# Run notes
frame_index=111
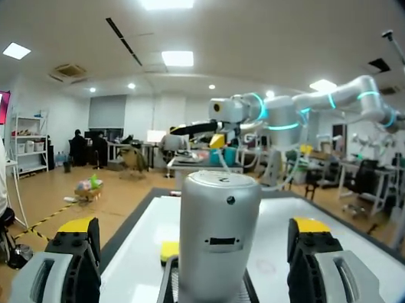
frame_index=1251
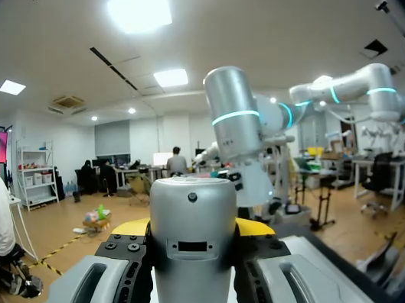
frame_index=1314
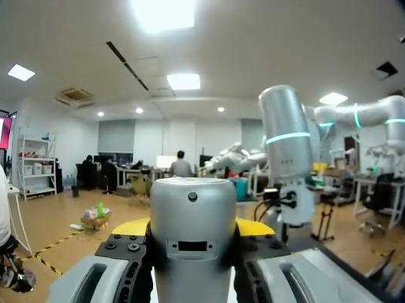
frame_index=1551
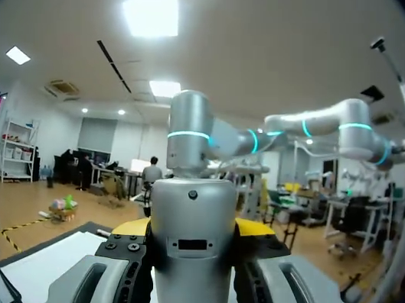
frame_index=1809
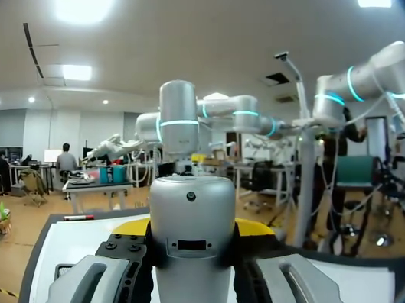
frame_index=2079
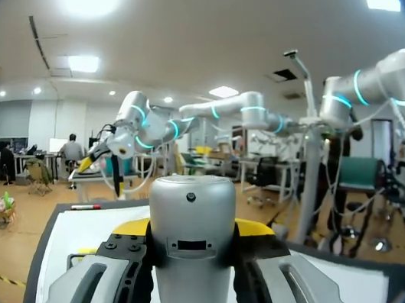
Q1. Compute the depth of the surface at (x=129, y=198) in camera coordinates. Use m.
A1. 1.48

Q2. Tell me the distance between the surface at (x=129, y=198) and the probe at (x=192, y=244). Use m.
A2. 1.64

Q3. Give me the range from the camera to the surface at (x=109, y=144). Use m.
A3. 0.42

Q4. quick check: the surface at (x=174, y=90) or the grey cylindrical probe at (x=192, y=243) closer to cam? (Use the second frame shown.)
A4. grey cylindrical probe at (x=192, y=243)

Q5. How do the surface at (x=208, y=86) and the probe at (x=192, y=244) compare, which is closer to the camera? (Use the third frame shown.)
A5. probe at (x=192, y=244)

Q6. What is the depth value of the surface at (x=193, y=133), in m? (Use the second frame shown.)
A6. 4.92

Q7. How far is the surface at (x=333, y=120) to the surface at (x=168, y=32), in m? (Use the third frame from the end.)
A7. 1.91

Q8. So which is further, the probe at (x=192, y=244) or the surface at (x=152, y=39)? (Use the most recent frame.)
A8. surface at (x=152, y=39)

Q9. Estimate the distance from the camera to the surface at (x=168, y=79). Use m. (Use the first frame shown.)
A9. 3.79

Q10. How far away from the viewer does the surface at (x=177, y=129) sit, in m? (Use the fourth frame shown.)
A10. 0.35

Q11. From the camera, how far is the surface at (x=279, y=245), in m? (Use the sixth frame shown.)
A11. 0.07

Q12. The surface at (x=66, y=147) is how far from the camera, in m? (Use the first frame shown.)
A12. 3.78

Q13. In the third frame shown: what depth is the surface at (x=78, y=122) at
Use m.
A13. 4.06

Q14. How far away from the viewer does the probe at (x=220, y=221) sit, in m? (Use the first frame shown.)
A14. 0.07

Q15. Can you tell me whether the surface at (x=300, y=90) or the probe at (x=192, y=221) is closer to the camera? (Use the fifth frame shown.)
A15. probe at (x=192, y=221)

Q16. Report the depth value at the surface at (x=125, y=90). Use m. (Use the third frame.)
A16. 3.18

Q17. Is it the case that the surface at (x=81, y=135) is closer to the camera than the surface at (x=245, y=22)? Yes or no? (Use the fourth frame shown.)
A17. No.

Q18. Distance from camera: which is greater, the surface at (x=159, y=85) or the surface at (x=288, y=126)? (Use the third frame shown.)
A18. surface at (x=159, y=85)

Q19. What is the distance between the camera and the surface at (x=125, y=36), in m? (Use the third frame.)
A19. 1.51

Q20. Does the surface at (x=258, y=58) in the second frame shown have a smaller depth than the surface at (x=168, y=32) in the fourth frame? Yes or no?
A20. No.

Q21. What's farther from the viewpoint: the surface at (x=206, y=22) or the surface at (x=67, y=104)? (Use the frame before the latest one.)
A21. surface at (x=67, y=104)

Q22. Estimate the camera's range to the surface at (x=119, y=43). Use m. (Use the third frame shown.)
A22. 1.62

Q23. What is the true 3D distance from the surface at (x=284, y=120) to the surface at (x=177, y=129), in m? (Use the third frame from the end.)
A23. 0.50

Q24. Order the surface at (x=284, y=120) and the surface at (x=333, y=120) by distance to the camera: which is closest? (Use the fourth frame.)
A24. surface at (x=333, y=120)

